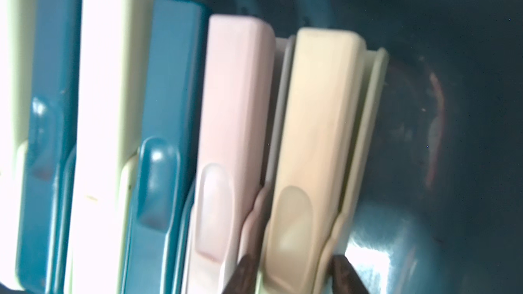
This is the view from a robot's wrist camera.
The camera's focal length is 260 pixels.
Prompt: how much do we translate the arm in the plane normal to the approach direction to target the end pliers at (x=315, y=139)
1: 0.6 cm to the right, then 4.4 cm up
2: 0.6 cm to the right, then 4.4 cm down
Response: 1

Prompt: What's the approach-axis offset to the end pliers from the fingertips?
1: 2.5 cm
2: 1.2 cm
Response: 2

